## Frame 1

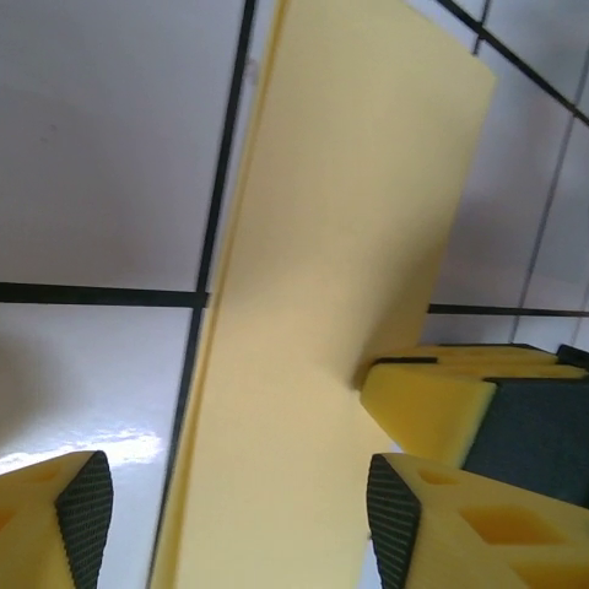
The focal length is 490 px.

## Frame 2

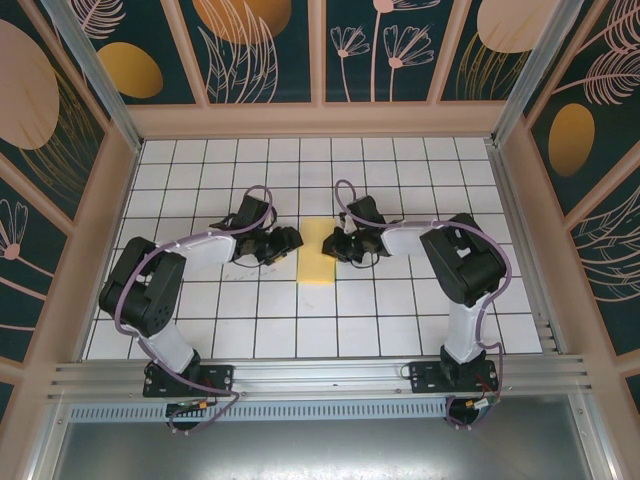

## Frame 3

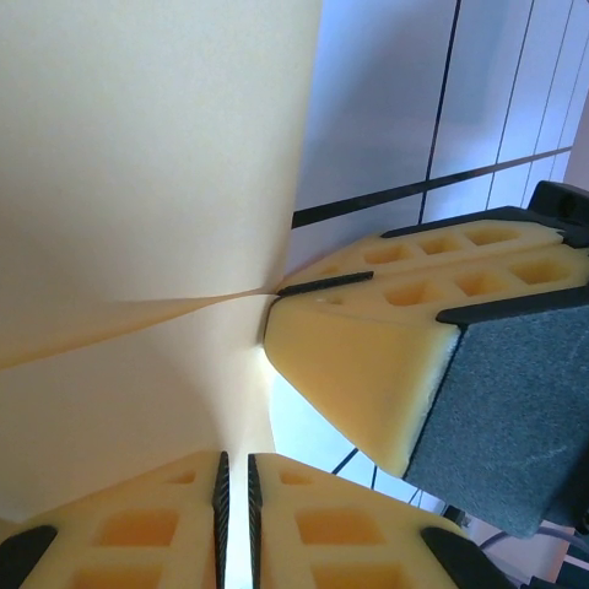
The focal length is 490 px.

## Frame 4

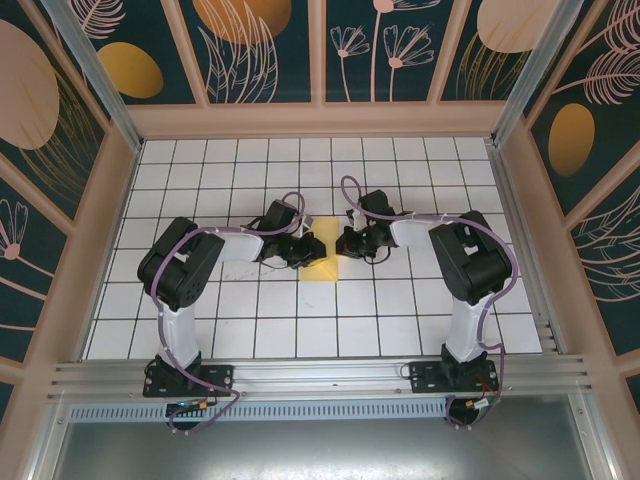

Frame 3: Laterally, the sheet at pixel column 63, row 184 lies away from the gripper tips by 25 mm left.
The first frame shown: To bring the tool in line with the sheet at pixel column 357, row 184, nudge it right.
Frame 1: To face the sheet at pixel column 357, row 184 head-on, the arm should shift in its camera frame up.
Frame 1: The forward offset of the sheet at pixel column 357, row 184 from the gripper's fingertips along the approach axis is 79 mm.
